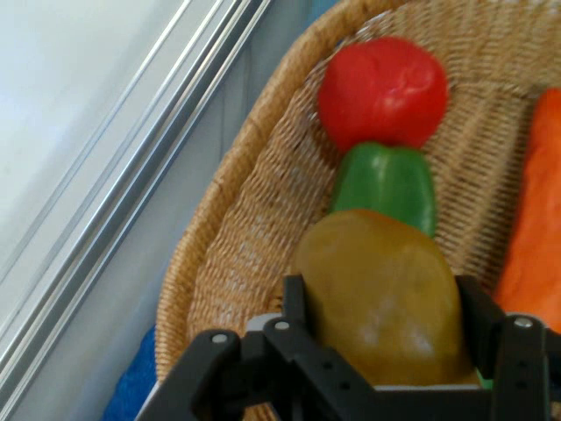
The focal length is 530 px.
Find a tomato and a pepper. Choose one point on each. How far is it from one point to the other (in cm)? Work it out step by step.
Tomato: pixel (383, 92), depth: about 28.2 cm
Pepper: pixel (387, 183), depth: about 28.4 cm
Offset in the image plane: about 4.8 cm
Depth offset = 28.4 - 28.2 = 0.2 cm
Total distance = sqrt(offset in the image plane^2 + depth offset^2) = sqrt(4.8^2 + 0.2^2) = 4.8 cm
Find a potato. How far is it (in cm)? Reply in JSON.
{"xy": [381, 298], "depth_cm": 15.2}
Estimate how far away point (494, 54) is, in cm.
34.3
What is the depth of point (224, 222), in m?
0.325
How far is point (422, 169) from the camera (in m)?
0.289
